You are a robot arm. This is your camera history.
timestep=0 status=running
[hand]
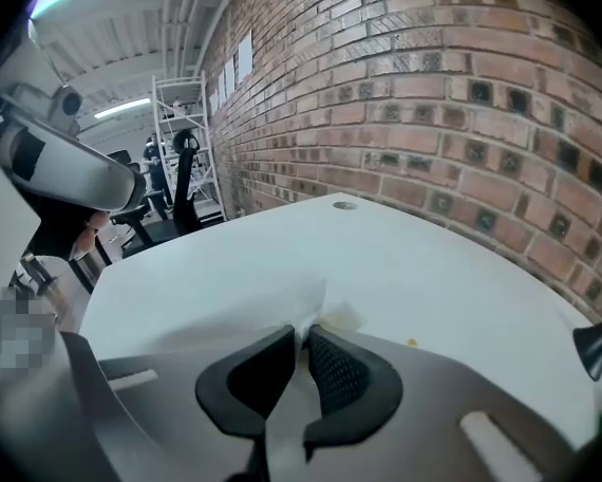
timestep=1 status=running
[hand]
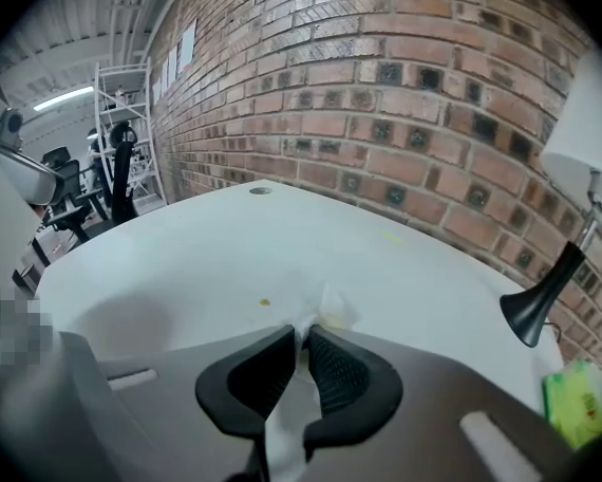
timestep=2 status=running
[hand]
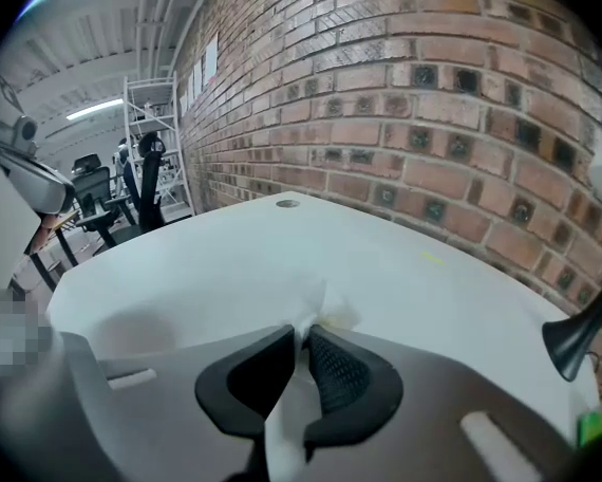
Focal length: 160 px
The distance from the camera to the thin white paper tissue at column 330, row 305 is 5.2 inches.
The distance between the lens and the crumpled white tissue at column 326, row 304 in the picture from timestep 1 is 5.2 inches.
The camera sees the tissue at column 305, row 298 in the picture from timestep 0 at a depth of 5.8 inches.
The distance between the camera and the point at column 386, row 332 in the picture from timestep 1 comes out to 4.5 inches.
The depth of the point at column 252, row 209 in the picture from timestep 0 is 45.8 inches.
